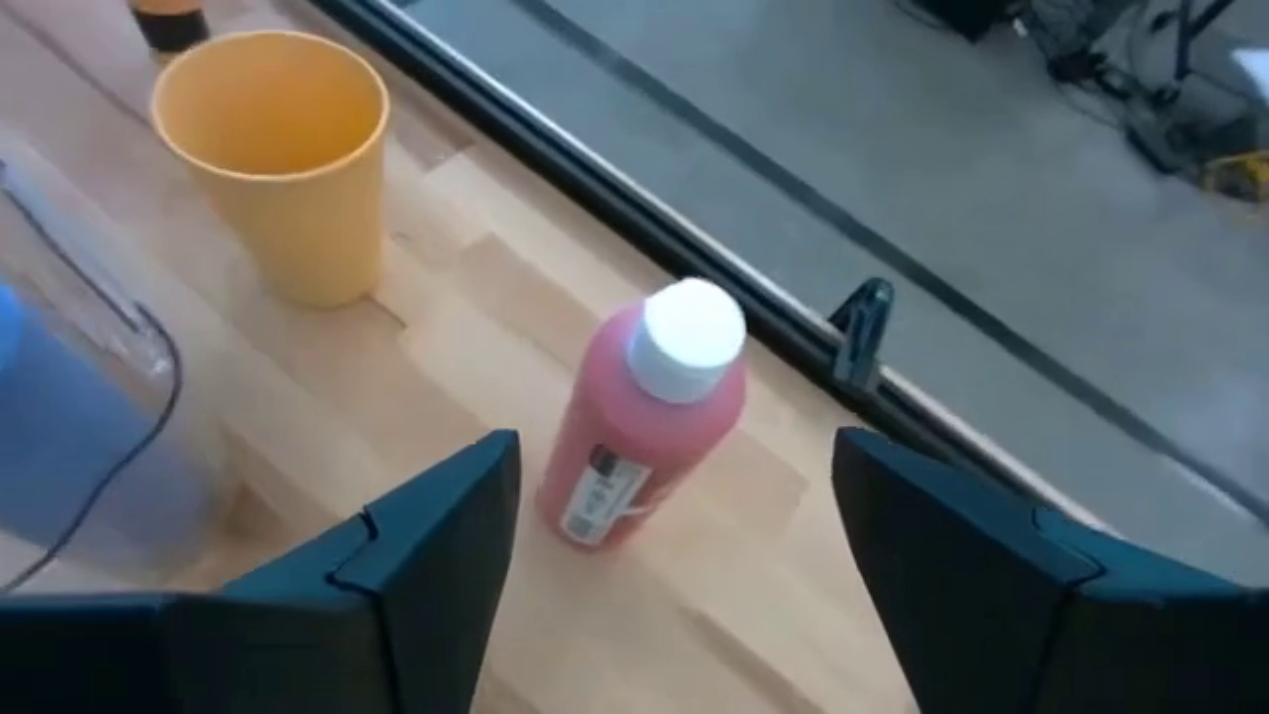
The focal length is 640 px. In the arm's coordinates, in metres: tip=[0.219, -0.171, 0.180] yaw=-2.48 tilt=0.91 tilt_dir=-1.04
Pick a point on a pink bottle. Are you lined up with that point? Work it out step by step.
Pink bottle: at (645, 421)
Going straight down, the gripper lands at: (583, 626)
Gap right in the image ≈ 0.003 m
Gap up in the image ≈ 0.035 m
Image right, in the arm's axes = (cos(yaw), sin(yaw)) = (cos(-2.48), sin(-2.48)) = (-0.789, -0.614)
Image up, in the arm's axes = (-sin(yaw), cos(yaw)) = (0.614, -0.789)
Move = gap right × image right + gap up × image up = 0.003 × (-0.789, -0.614) + 0.035 × (0.614, -0.789) = (0.019, -0.029) m
New position = tip + move = (0.219, -0.171) + (0.019, -0.029) = (0.238, -0.200) m
Length of the move = √(0.019² + (-0.029)²) = 0.035 m
Lined up (within 0.02 m)? 0.035 ≥ 0.02, so no
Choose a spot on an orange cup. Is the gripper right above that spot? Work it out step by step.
Orange cup: at (278, 159)
Going straight down, the gripper lands at: (583, 626)
Gap right in the image ≈ -0.153 m
Gap up in the image ≈ 0.185 m
Image right, in the arm's axes = (cos(yaw), sin(yaw)) = (cos(-2.48), sin(-2.48)) = (-0.789, -0.614)
Image up, in the arm's axes = (-sin(yaw), cos(yaw)) = (0.614, -0.789)
Move = gap right × image right + gap up × image up = -0.153 × (-0.789, -0.614) + 0.185 × (0.614, -0.789) = (0.234, -0.052) m
New position = tip + move = (0.219, -0.171) + (0.234, -0.052) = (0.453, -0.223) m
Length of the move = √(0.234² + (-0.052)²) = 0.240 m
Lined up (within 0.02 m)? 0.240 ≥ 0.02, so no
